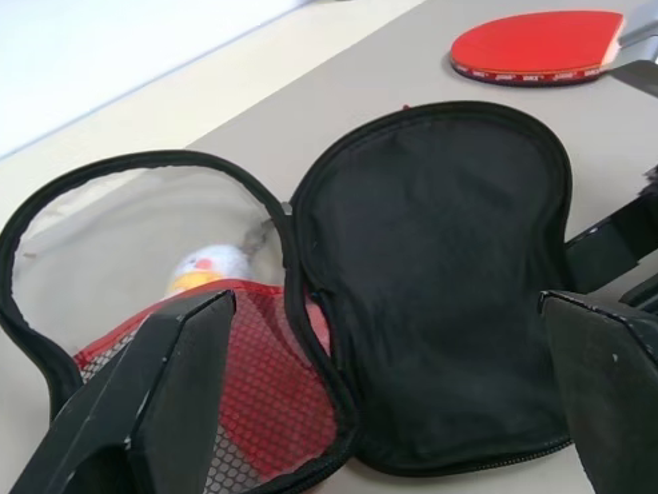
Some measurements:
### Please tell me the depth of pixel x=551, y=274 as seen from the camera. Roughly is fine.
0.25 metres

### In three-dimensional space, how far apart are pixel x=411, y=405 and pixel x=283, y=401? Roughly is fine.
0.06 metres

### does pixel x=283, y=401 sit closer to the lens than pixel x=549, y=301 does
Write 1 for yes and 0 for no.
0

### Of pixel x=411, y=405 and pixel x=163, y=321, which has the smaller depth?
Pixel x=163, y=321

### What depth does the camera see pixel x=306, y=429 at? Roughly is fine.
0.22 metres

